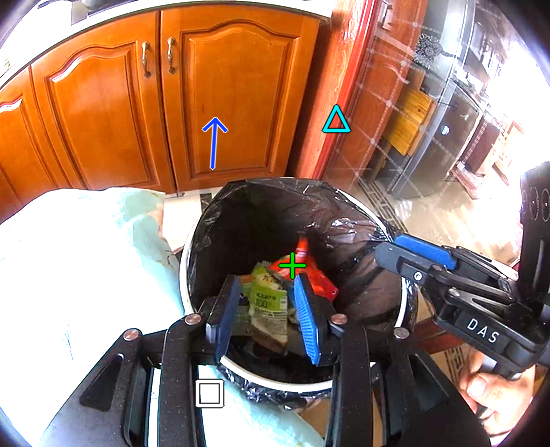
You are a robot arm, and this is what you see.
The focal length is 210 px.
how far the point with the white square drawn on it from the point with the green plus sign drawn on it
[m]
About 0.163 m
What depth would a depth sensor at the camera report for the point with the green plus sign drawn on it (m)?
About 0.240 m
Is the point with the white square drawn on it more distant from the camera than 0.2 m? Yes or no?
No
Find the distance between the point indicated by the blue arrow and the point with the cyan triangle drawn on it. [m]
About 0.371 m
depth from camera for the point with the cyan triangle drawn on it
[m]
About 0.541 m
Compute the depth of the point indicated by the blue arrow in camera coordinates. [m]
About 0.601 m
